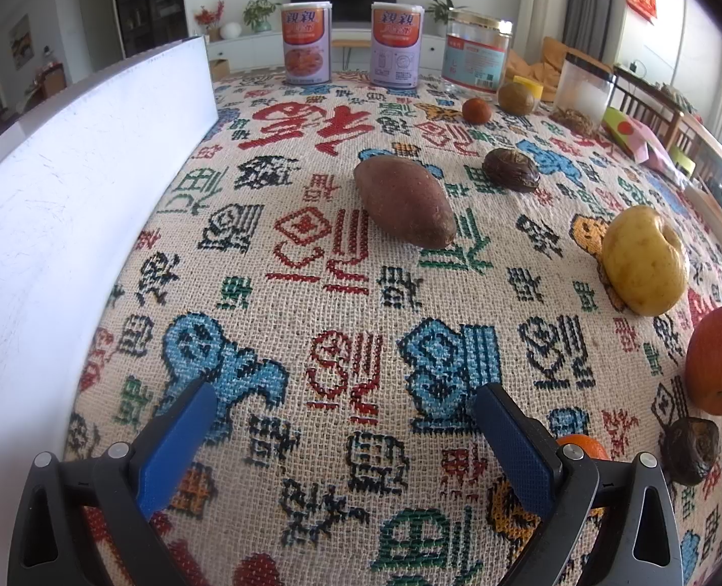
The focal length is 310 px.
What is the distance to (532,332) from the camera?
0.131m

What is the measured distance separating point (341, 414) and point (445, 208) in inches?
3.87

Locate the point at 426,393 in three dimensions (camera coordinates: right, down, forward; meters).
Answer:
(0.025, 0.038, 0.114)

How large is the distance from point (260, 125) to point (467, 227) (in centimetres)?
21.1

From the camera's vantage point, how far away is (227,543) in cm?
7.4

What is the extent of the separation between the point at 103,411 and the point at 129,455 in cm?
6.6

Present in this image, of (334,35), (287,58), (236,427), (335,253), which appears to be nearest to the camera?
(236,427)

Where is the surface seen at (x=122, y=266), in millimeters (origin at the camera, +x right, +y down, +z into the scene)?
(-139, -16, 144)

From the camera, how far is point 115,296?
132mm

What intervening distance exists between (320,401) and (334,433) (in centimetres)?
1.4

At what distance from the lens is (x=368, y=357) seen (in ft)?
0.401

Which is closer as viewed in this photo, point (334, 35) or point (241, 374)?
point (241, 374)

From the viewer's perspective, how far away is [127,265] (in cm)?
14.5

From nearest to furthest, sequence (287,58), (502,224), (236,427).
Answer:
(236,427)
(502,224)
(287,58)

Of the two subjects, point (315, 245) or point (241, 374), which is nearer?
point (241, 374)

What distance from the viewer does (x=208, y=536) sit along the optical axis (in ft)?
0.243

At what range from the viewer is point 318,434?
0.335 ft

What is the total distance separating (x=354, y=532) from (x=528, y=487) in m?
0.057

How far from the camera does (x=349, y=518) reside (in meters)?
0.085

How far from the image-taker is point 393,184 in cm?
14.1

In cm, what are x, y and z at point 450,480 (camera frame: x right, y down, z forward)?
(3.3, 6.6, 9.3)

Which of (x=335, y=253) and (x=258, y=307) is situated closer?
(x=258, y=307)

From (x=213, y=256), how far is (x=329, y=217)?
2.64 inches
